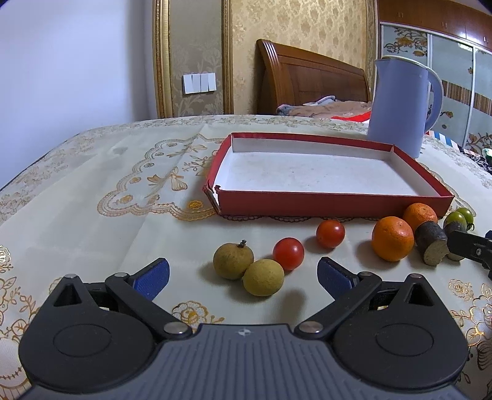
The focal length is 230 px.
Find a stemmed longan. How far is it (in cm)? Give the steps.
Location: (233, 261)
Endpoints: (213, 265), (254, 256)
Span in pixels = √((254 − 213)² + (265 − 256)²) = 42 px
Physical span ≈ 3.1 cm
Depth = focal length × physical span ÷ span in pixels = 230 × 3.1 ÷ 42 = 17.0 cm
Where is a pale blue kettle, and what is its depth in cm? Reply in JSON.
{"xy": [400, 106], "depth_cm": 38.7}
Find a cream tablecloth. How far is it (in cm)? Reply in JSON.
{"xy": [108, 191], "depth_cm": 28.4}
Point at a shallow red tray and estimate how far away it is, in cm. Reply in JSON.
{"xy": [335, 202], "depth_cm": 22.3}
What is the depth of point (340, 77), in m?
1.677
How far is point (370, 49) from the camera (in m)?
2.071
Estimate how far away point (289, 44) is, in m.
1.254
